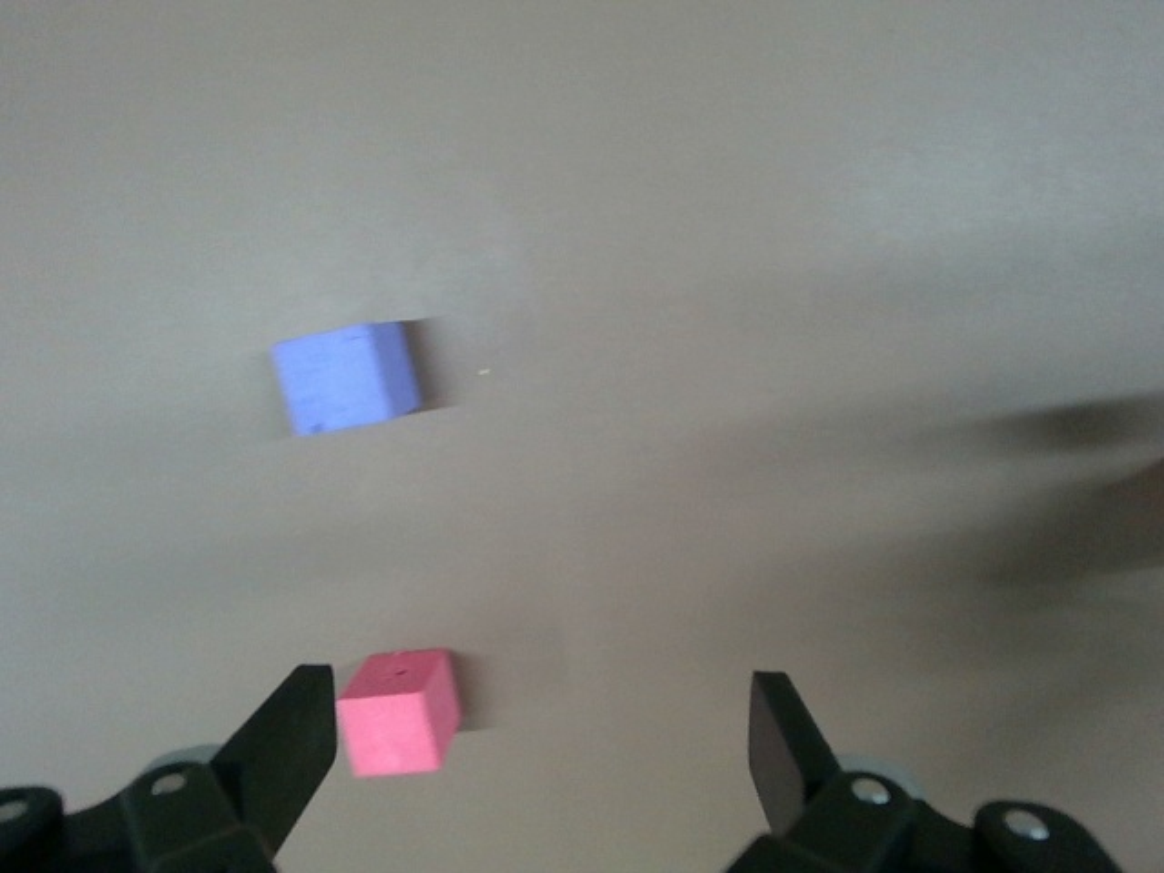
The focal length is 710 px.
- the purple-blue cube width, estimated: 5.8 cm
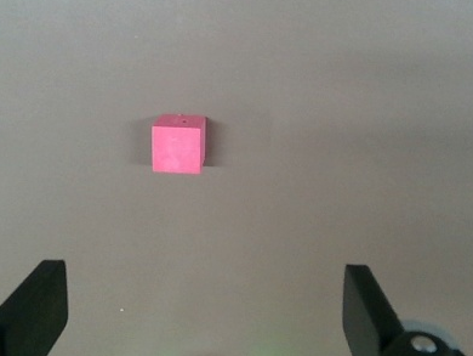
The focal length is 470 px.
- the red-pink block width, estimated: 6.4 cm
